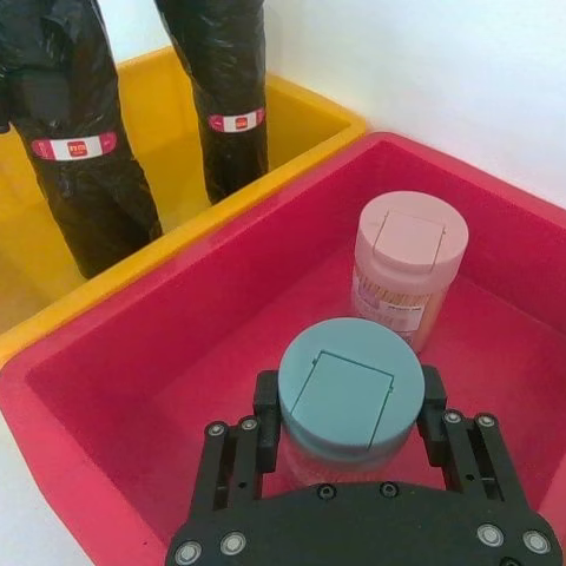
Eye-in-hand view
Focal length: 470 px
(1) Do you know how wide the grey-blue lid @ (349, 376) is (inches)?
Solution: 1.8 inches
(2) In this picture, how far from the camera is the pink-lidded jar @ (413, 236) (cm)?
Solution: 20.4 centimeters
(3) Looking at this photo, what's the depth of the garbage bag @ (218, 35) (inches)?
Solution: 9.1 inches
